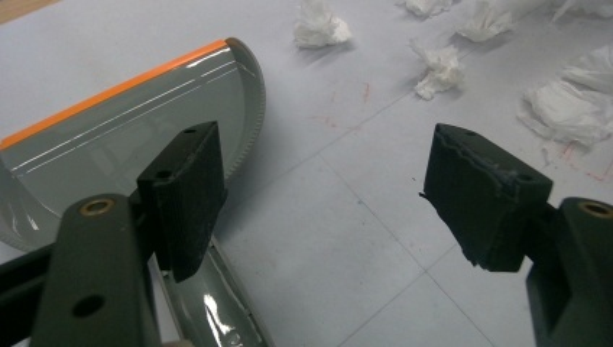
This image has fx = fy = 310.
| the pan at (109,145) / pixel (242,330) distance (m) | 0.156 |
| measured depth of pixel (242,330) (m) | 0.145 |
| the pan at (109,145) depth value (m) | 0.213 |
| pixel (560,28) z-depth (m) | 0.240 |
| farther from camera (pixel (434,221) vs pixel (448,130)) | pixel (434,221) |
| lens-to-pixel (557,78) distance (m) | 0.216 |
